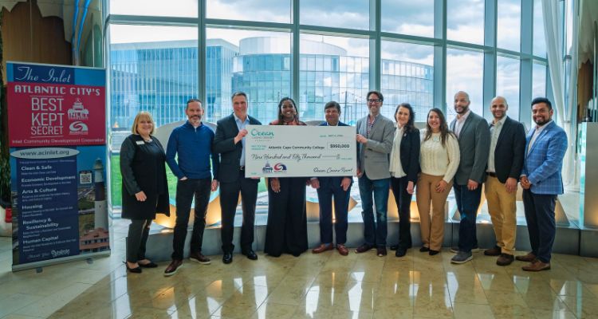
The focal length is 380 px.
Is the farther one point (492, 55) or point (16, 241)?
point (492, 55)

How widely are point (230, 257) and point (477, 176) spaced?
2363 mm

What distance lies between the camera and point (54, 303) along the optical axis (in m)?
2.66

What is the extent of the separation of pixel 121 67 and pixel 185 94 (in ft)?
2.63

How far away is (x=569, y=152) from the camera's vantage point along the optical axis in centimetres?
434

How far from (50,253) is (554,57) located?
6.50 m

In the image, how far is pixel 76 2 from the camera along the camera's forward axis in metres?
3.50

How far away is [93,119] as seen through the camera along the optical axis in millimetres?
3557

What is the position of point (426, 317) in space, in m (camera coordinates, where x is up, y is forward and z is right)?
(-0.99, 2.40, 0.80)

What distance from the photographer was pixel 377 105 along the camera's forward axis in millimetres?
3652

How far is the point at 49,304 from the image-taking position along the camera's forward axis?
2.64 m

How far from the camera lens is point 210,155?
376 centimetres

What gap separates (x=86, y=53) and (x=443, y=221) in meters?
3.72

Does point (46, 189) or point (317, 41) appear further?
point (317, 41)

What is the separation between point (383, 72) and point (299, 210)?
262 centimetres

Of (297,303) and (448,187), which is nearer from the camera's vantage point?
(297,303)

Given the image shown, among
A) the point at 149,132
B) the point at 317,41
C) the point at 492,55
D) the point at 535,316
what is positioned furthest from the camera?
the point at 492,55

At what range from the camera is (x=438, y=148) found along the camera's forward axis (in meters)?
3.52

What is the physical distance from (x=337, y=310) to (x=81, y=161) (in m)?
2.66

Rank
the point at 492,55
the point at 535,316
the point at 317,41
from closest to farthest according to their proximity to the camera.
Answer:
the point at 535,316, the point at 317,41, the point at 492,55

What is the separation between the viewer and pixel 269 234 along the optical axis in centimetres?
373

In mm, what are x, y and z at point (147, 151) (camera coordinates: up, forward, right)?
(69, 3146, -1244)

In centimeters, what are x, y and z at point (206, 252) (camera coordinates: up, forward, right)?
(-91, 374, -90)
